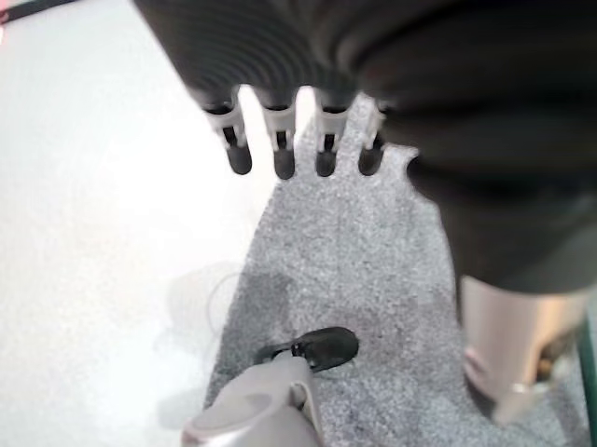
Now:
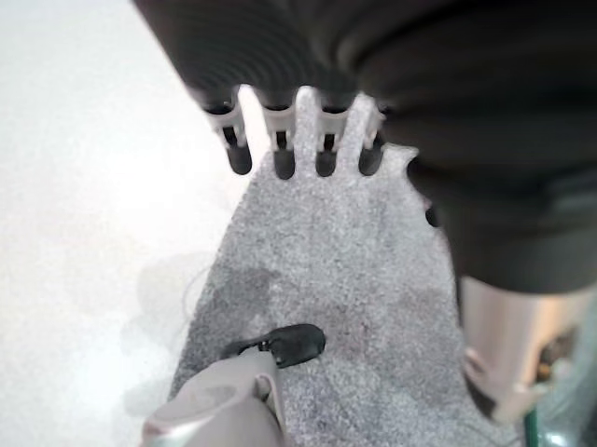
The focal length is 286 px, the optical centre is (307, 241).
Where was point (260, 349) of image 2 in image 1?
[293, 354]
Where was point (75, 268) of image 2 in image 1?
[112, 277]
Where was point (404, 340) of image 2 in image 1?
[440, 342]
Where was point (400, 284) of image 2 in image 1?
[433, 284]
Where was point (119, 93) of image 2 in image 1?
[147, 108]
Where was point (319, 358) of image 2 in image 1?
[353, 362]
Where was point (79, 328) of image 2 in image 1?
[118, 335]
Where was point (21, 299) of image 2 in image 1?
[63, 308]
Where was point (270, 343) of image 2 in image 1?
[303, 346]
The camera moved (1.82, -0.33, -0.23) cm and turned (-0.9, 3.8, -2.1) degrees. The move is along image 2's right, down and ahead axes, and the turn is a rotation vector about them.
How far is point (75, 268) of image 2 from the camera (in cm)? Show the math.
Same point in image 1: (112, 277)
Lens distortion: small
Without the rotation = (112, 277) rotated by (0.9, -3.8, 2.1) degrees = (82, 266)
Shift in x = 82 - 75 = 7 px, too small to triangulate
Depth: about 61.4 cm
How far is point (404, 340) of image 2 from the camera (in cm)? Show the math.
Same point in image 1: (440, 342)
Lens distortion: small
Without the rotation = (440, 342) rotated by (0.9, -3.8, 2.1) degrees = (413, 339)
Shift in x = 413 - 404 = 9 px, too small to triangulate
Depth: about 60.1 cm
